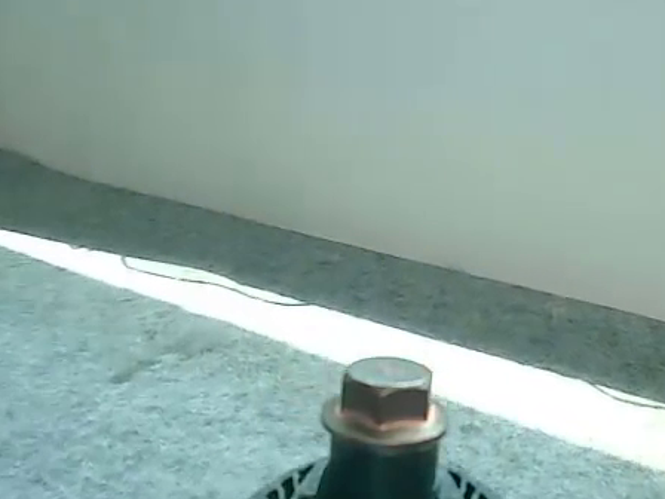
How wide must the gripper open to fit around the bolt at column 388, row 395? Roughly is fine. Don't use digits.
Fourteen millimetres.

In this picture, how far from the camera is the bolt at column 388, row 395? Roughly is fine. Don't use digits.
One hundred five millimetres.

